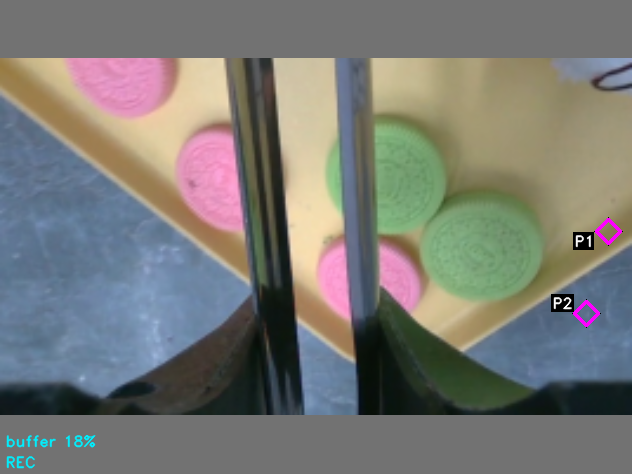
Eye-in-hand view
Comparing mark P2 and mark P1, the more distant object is mark P2.
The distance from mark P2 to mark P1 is 4.3 cm.
